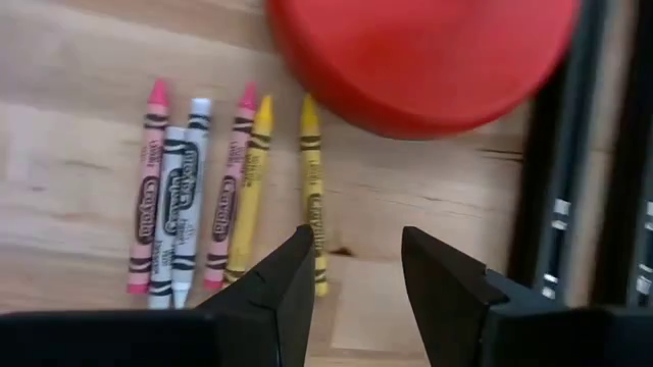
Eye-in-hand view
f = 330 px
If I tell someone standing where the camera is to look right of the yellow crayon at pixel (311,137) to find the white crayon at pixel (173,144), is that correct advice?
no

If I add a logo on one half, which half makes it overlap the white crayon at pixel (173,144), left or right?
left

If a text caption were centered exactly between the pink crayon at pixel (155,123) and the yellow crayon at pixel (311,137), on which side of the caption would the pink crayon at pixel (155,123) be: left or right?
left

